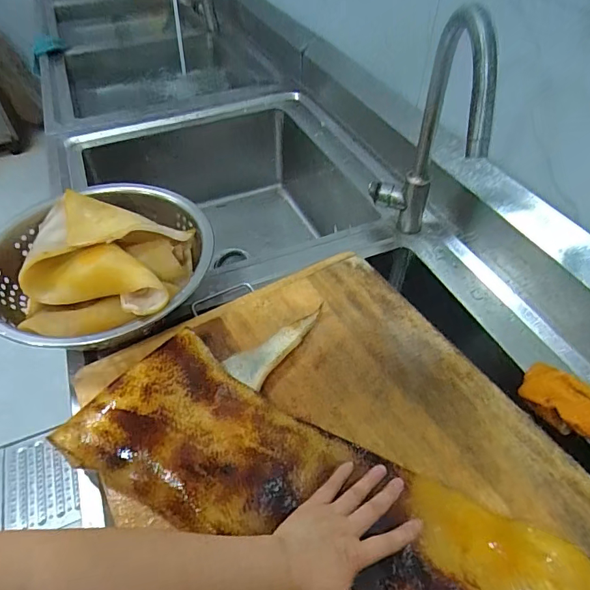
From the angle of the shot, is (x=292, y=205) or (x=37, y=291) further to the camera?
(x=292, y=205)

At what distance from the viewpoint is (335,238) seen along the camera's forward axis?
76.8cm

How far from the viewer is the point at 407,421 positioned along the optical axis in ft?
1.68

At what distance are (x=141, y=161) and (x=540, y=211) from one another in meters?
0.93

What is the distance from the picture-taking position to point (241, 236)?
113.8cm

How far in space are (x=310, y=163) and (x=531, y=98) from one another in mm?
637

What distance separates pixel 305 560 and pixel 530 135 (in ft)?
2.11

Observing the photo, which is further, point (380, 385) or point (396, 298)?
point (396, 298)

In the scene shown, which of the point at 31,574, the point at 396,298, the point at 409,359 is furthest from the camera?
the point at 396,298

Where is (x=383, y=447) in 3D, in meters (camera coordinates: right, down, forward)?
(0.099, 0.170, 0.493)

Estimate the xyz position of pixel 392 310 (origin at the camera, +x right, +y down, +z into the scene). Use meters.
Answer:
(0.139, 0.023, 0.629)

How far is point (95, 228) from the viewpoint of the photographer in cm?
63.8

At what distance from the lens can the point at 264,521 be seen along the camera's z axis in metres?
0.42

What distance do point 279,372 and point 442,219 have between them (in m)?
0.43

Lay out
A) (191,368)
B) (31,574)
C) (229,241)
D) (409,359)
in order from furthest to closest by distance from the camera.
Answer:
(229,241), (409,359), (191,368), (31,574)

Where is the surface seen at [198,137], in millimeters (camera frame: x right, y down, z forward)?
(-253, -415, 1126)

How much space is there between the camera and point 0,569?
0.25 metres

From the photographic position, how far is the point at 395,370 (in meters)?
0.56

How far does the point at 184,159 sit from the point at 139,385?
0.84 meters

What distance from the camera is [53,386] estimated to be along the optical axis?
162.5cm

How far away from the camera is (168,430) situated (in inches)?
18.19

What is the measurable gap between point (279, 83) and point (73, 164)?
59.3 cm
